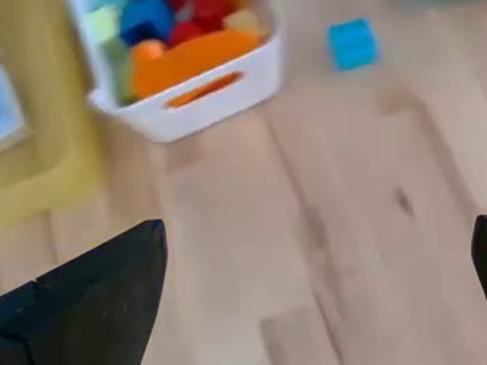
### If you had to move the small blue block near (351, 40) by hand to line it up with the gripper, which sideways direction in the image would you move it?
left

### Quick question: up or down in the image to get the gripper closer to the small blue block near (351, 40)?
up

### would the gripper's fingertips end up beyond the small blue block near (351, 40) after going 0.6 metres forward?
yes

